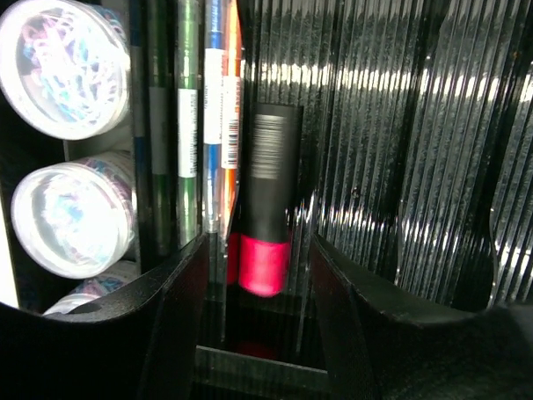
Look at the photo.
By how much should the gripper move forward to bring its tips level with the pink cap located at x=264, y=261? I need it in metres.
0.012 metres
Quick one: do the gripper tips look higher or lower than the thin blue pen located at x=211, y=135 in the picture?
lower
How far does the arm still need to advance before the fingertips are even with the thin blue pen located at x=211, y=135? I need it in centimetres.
6.2 centimetres
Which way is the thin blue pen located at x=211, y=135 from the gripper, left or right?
left
